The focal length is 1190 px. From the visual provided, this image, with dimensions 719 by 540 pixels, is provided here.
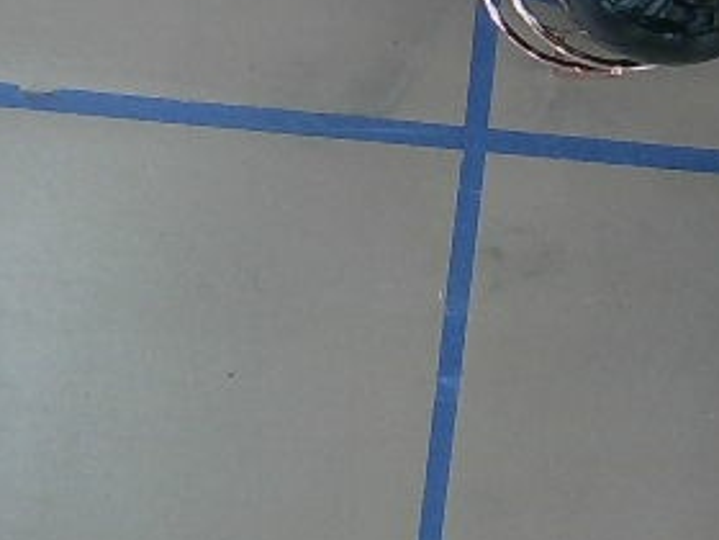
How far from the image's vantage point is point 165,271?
0.502m

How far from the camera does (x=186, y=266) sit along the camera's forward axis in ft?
1.647

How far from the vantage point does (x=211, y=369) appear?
20.03 inches

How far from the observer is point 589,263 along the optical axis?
0.505 metres

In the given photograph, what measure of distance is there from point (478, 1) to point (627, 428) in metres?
0.192

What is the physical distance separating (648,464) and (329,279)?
0.522 ft

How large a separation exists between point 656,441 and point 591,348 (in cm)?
5.0

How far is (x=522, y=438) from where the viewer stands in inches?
20.32

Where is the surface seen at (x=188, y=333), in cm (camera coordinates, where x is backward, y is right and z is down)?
(-50.6, -7.2, 2.7)

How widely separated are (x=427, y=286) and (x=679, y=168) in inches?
4.57

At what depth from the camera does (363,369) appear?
0.510m

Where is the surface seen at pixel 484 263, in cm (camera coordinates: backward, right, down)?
(-50.4, 5.2, -0.3)

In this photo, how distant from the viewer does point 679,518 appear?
1.716 ft

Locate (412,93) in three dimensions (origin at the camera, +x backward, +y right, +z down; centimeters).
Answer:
(-49.3, 2.2, -7.3)

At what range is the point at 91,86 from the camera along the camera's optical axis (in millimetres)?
490

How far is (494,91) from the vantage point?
49.3 cm

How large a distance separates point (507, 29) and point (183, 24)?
13.2 centimetres

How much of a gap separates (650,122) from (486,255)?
88 millimetres
